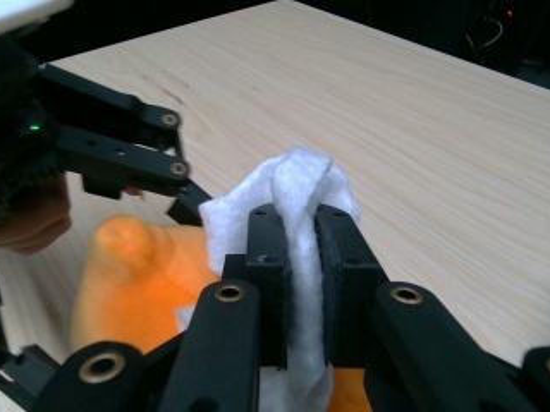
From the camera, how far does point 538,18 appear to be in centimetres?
137.1

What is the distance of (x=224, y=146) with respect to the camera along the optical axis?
1.123 feet

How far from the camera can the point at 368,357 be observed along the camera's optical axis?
7.4 cm

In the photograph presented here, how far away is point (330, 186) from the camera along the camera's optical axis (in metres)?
0.12

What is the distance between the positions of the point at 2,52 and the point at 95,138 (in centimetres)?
3.8

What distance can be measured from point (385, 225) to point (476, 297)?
0.243 ft

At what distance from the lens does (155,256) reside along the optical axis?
11.0 centimetres

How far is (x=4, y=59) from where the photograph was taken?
113 mm

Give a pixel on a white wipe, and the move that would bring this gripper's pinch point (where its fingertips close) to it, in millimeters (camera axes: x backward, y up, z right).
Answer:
(294, 193), offset (13, 10, 1)

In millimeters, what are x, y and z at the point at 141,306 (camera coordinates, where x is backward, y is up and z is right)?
(-108, -29, -39)

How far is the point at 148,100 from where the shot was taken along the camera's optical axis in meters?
0.40

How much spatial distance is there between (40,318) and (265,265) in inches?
8.12

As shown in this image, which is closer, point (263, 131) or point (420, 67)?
point (263, 131)

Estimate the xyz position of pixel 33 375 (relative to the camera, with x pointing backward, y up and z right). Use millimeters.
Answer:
(-108, -51, -72)

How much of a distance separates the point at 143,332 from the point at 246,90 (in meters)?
0.35

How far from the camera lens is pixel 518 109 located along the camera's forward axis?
0.40m

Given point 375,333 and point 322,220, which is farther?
point 322,220
